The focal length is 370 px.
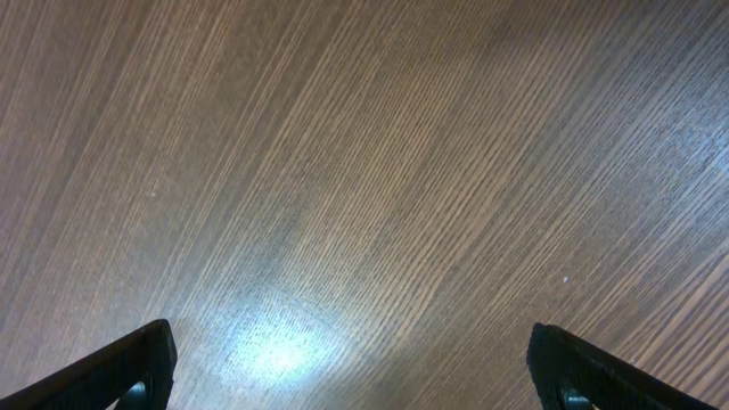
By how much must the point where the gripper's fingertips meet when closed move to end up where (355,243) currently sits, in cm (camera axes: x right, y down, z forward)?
(-0.3, -0.9, 14.6)

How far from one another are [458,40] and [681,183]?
0.484ft

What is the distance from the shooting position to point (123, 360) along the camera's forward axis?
7.3 cm

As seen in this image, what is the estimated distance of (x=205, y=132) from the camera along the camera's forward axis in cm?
25.1

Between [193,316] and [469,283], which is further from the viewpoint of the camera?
[193,316]

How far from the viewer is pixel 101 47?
0.844ft

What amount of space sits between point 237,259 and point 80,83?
171 mm

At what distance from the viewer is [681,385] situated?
216mm

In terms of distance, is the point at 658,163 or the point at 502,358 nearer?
the point at 658,163

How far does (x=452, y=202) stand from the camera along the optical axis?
22.6cm

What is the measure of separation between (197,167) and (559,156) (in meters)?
0.232

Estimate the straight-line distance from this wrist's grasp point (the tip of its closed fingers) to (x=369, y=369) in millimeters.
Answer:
175

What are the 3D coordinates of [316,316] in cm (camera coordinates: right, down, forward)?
(-3.1, 7.7, 25.3)

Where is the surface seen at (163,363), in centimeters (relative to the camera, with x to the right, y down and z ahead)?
(-4.8, 3.9, 8.9)

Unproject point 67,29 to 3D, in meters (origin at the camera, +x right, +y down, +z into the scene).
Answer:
(-0.209, -0.124, 0.260)

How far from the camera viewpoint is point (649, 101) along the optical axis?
0.656 feet

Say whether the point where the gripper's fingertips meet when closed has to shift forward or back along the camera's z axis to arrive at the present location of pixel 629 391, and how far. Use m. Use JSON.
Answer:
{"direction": "back", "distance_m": 0.032}

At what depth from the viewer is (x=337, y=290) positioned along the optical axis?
24.8 cm

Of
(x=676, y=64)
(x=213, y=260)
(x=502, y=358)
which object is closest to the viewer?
(x=676, y=64)

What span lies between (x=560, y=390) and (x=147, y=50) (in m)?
0.294

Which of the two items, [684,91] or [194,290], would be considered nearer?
[684,91]

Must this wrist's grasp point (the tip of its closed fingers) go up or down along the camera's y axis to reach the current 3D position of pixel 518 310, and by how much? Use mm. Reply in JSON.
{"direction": "down", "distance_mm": 31}

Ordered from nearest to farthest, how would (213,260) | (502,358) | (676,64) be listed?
(676,64), (502,358), (213,260)

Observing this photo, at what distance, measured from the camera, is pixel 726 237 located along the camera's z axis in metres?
0.202

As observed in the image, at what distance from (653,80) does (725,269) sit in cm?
11.3

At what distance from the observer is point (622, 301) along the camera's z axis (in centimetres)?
21.6

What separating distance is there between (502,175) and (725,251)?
126 millimetres
